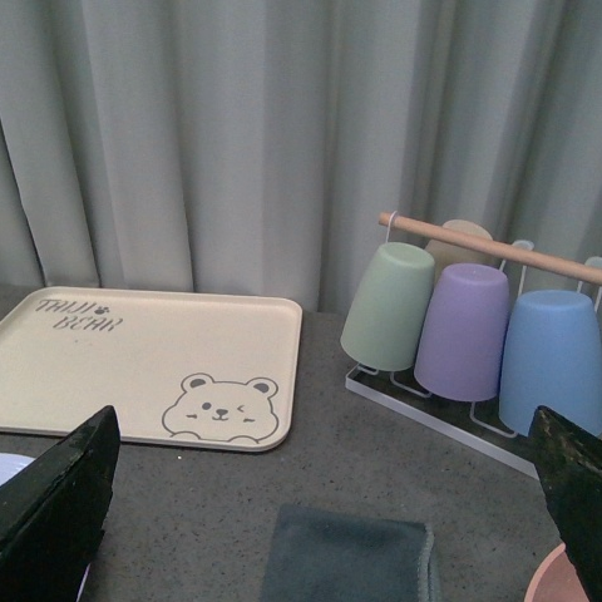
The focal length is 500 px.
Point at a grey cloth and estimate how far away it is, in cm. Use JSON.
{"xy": [330, 557], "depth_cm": 36.0}
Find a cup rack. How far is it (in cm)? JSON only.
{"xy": [396, 391], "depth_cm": 52.6}
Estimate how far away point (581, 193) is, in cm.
58.0
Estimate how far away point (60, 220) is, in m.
0.675
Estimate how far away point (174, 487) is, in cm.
42.9
